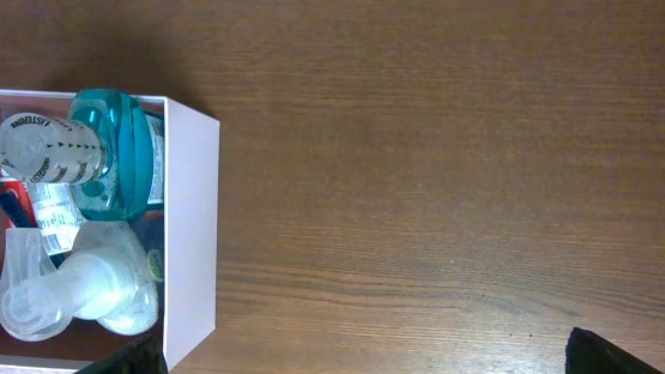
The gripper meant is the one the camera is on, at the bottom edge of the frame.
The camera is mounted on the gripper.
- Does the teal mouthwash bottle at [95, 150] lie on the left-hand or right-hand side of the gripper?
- Left.
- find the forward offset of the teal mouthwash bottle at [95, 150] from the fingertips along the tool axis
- 13 cm.
